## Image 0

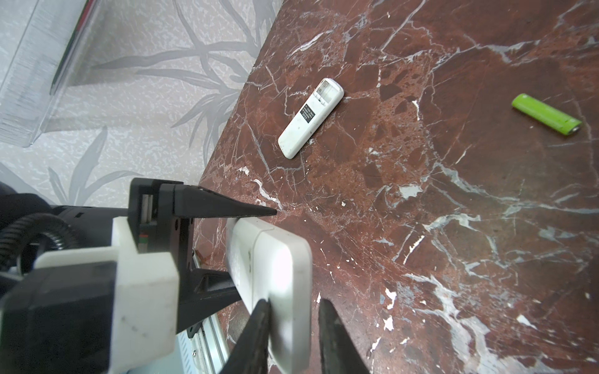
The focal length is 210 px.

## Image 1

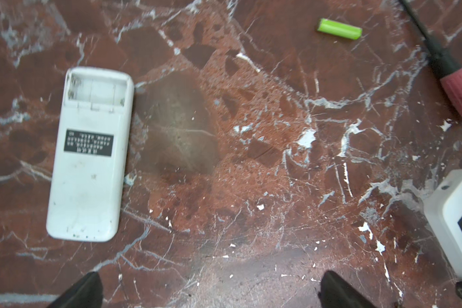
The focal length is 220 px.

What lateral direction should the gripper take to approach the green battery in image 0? right
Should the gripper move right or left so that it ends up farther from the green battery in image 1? left
